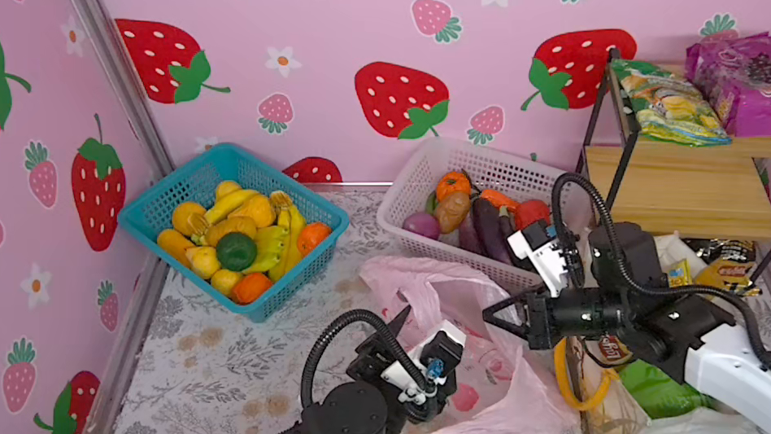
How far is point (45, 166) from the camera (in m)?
0.866
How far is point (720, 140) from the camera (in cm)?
79.7
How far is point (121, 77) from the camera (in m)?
1.035
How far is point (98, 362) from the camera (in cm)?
100.5
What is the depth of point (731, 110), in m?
0.797
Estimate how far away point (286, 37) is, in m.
1.021
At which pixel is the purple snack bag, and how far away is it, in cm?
(760, 85), 78.9 cm
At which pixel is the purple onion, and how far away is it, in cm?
(424, 224), 111.3 cm
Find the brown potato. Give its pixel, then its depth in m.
(453, 208), 1.115 m
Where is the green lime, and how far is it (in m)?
(237, 252), 1.011 m
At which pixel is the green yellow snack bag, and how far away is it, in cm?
(668, 109), 80.0 cm
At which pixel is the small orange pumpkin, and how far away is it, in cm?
(451, 182), 117.5 cm
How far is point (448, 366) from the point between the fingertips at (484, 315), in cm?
21.4
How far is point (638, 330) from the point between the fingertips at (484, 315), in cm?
21.5
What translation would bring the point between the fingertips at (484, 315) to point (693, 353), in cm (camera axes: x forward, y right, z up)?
-20.6, 17.9, -1.2
